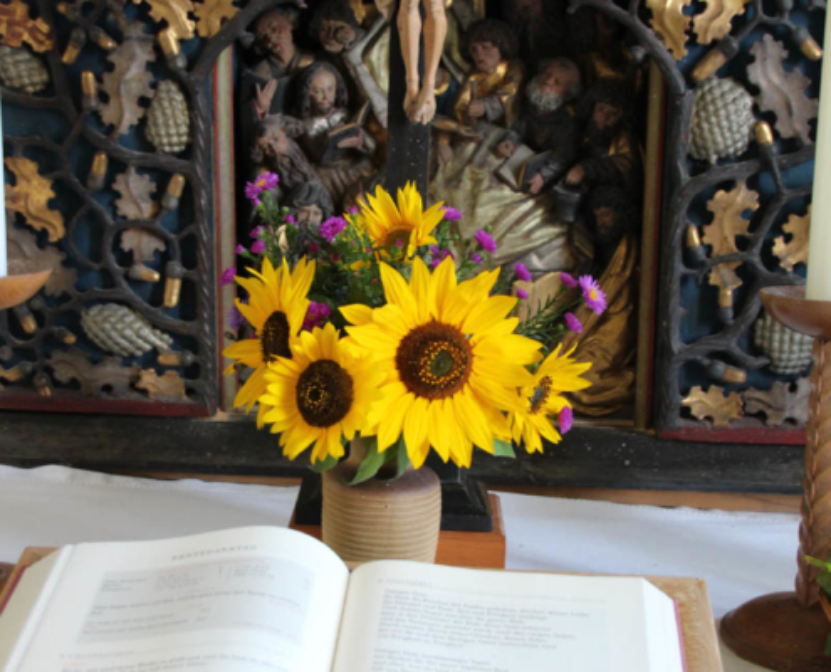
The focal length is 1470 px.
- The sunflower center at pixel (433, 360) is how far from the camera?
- About 104.1 cm.
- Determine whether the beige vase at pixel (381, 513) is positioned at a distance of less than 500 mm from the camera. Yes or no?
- No.
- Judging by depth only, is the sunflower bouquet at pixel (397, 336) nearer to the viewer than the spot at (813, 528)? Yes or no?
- Yes.
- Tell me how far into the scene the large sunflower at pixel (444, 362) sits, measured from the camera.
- About 104.1 cm.
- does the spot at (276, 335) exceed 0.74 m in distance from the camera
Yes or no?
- Yes.
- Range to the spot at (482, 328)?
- About 105.3 cm.
